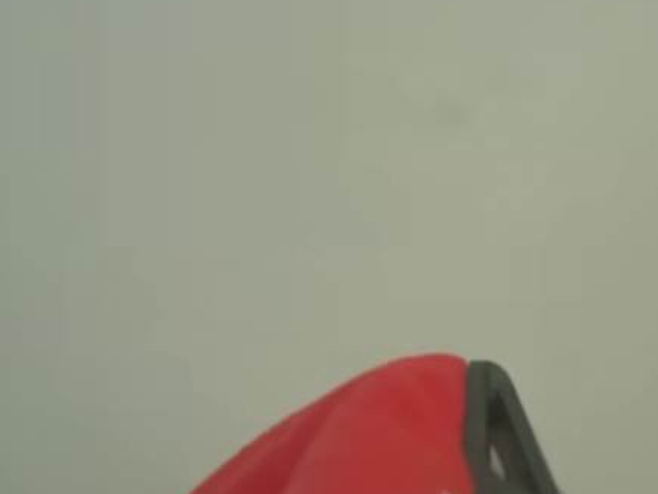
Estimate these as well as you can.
the spot at [108, 411] depth - 54.9 cm
measured depth of the spot at [645, 297] - 59.4 cm
range to the spot at [215, 114] - 53.8 cm
d(the spot at [215, 114], the spot at [108, 411]) - 21.9 cm
point-to-point distance the spot at [333, 151]–the spot at [645, 297] - 28.6 cm
depth of the spot at [152, 485] - 55.8 cm
range to the spot at [333, 151] - 55.0 cm
